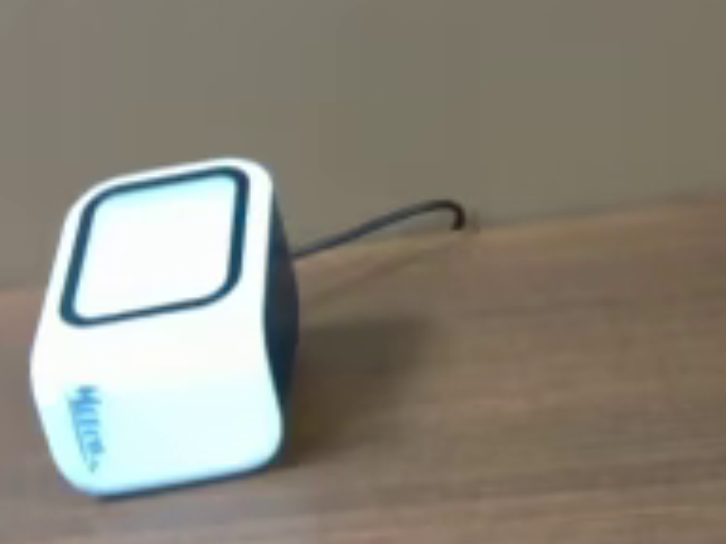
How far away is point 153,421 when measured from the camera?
1.578 feet

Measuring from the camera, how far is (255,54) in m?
0.63

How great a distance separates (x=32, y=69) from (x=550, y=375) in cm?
32.5

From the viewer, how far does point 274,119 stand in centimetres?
64.3

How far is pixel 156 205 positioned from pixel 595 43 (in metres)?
0.22

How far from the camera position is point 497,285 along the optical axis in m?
0.58

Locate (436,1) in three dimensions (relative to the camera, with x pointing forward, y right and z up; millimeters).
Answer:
(597, 37, 131)

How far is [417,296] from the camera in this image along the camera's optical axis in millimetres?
587

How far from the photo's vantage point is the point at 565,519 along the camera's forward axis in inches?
16.15

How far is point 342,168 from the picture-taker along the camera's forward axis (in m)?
0.65

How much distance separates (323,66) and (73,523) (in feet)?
0.83

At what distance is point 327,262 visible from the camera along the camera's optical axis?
2.125 feet

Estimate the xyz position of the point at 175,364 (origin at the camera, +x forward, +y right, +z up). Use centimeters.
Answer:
(47.2, -6.6, -3.4)

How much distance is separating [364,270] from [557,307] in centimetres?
12.0

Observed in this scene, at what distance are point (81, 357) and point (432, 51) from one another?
0.768 ft

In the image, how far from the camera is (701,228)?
22.84 inches

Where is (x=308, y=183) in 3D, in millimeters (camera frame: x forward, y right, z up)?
(656, -26, 47)

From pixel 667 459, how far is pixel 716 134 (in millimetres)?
230
